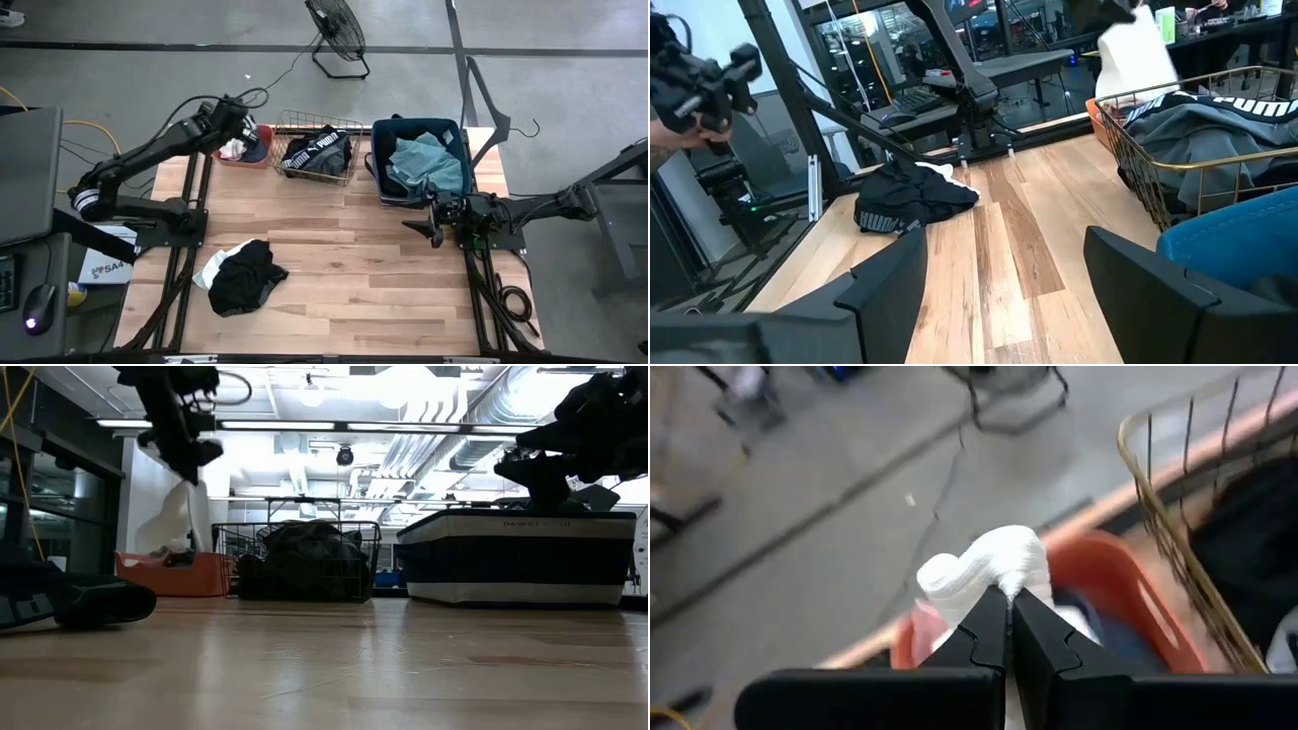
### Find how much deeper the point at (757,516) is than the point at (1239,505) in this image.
1.93m.

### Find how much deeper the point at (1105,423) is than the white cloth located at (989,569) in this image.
1.34m.

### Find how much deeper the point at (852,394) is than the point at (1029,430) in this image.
0.77m.

